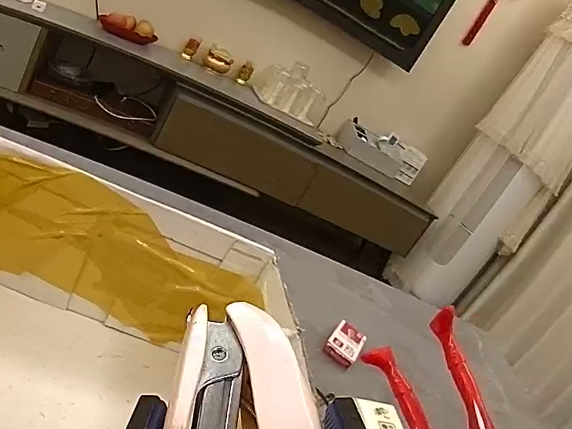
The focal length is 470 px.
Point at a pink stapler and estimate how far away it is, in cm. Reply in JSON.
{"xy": [243, 360], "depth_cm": 11.3}
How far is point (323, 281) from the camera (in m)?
0.633
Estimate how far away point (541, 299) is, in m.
1.722
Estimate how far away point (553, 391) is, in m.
1.568
